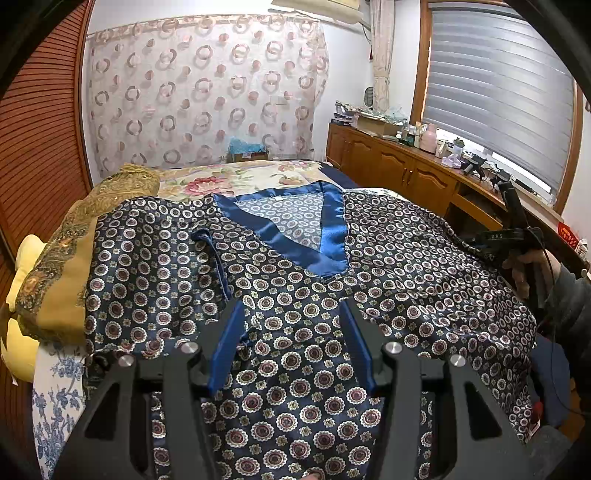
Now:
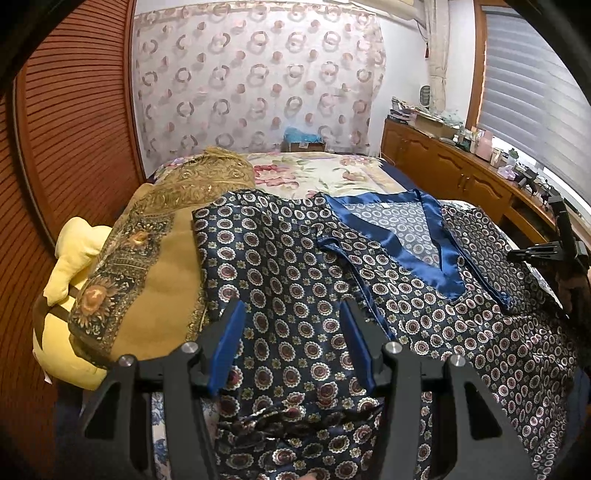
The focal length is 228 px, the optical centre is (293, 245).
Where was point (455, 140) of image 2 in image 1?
[398, 137]
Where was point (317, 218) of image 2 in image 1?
[203, 215]
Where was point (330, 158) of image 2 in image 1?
[269, 165]
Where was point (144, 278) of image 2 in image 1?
[62, 268]
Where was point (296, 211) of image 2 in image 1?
[185, 211]
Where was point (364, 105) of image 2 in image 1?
[306, 111]
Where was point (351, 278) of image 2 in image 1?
[213, 261]
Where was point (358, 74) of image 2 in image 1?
[299, 81]
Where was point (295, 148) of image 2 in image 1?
[239, 158]
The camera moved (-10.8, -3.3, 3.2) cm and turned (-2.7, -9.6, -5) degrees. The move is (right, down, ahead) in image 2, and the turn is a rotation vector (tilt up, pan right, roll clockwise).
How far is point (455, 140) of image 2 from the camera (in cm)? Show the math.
Match in image 1: (398, 137)
Lens distortion: too large to triangulate
Estimated depth ≈ 134.5 cm
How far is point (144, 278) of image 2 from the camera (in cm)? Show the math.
Match in image 1: (62, 268)
Lens distortion: too large to triangulate
Estimated depth ≈ 16.8 cm
